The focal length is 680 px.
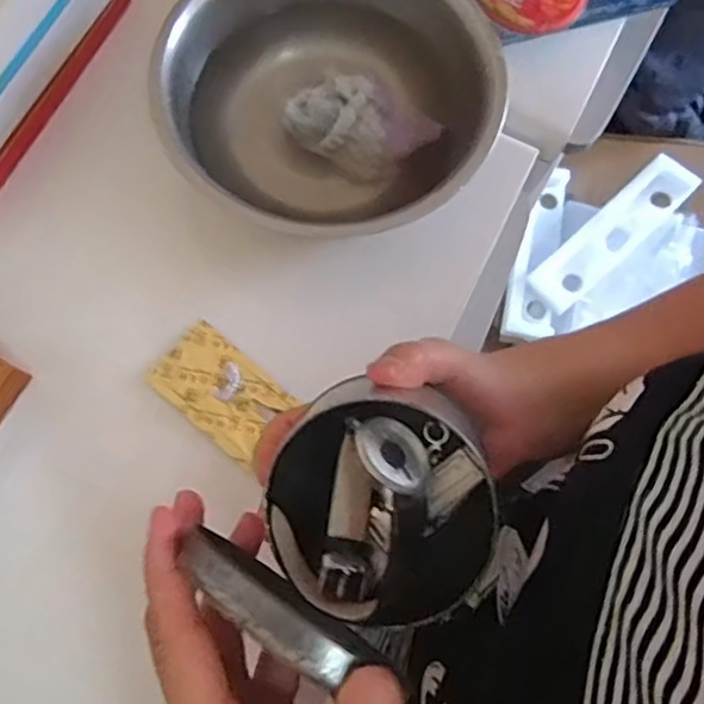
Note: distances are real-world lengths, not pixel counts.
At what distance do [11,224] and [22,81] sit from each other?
0.102m

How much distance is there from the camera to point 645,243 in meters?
1.185

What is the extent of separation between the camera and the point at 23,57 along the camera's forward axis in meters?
0.373

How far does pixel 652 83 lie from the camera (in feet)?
3.722

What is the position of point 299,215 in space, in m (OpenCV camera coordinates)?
(-0.036, -0.092, 0.434)

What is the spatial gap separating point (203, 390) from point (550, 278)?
2.956 feet

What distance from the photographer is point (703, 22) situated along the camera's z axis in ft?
3.436

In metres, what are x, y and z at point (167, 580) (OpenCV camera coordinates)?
(-0.065, 0.078, 0.237)

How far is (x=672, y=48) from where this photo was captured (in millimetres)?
1087

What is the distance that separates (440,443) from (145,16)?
39.2 centimetres

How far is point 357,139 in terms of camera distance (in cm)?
42.4

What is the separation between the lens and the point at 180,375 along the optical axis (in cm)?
40.9

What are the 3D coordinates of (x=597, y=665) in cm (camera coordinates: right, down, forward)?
(8.1, 10.4, 25.1)

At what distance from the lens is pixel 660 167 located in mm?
1174

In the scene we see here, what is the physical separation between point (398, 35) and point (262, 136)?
0.374 ft

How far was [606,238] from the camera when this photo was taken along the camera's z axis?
1.188m
